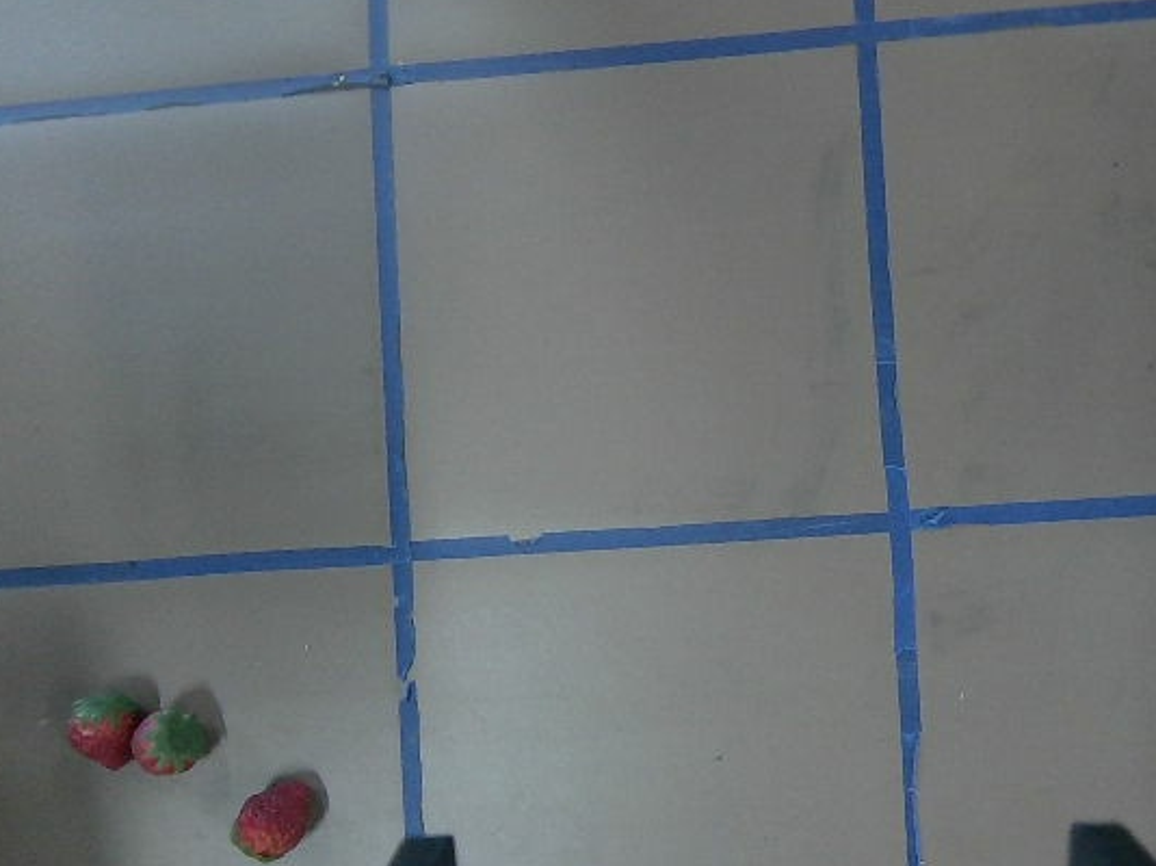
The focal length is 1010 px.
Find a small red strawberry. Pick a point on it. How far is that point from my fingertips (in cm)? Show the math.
Where the fingertips would meet: pixel (756, 854), depth ~ 16.0 cm
Small red strawberry: pixel (102, 722), depth ~ 47.6 cm
Forward = object depth - fingertip depth = 47.6 - 16.0 = 31.6 cm
Right of the fingertips ~ -28.7 cm
Down from the fingertips ~ 5.1 cm
Distance = sqrt(forward**2 + right**2 + down**2) = sqrt(31.6**2 + (-28.7)**2 + 5.1**2) = 43.0 cm
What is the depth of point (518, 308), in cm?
49.6
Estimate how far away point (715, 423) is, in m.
0.49
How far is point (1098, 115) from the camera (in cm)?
48.2
